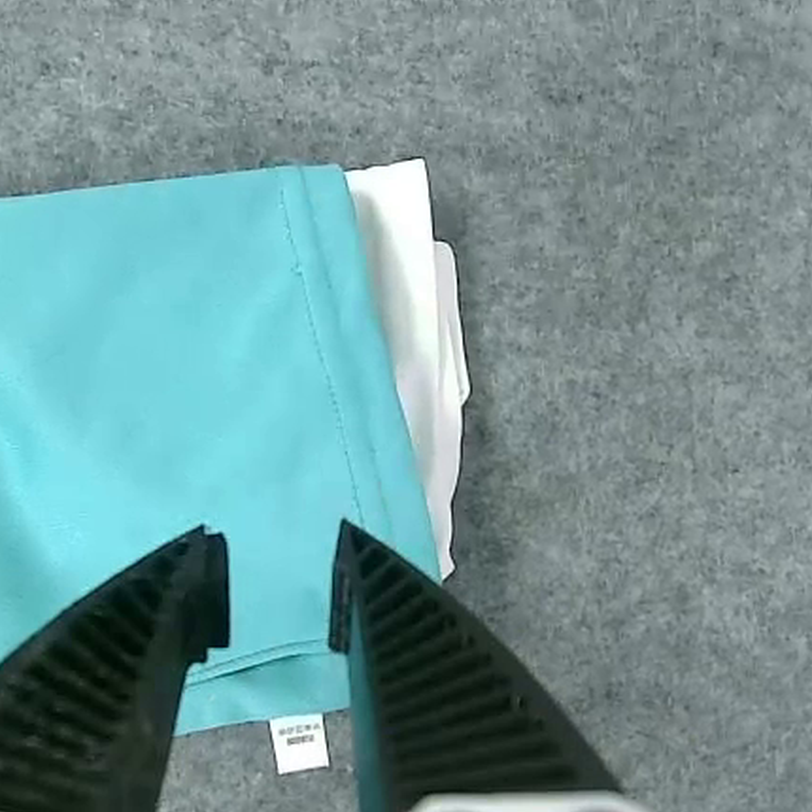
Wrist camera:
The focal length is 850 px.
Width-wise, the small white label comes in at 0.5 inches.
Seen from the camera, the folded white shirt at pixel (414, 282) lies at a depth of 9.8 inches.
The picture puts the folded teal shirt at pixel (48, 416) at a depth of 8.8 inches.
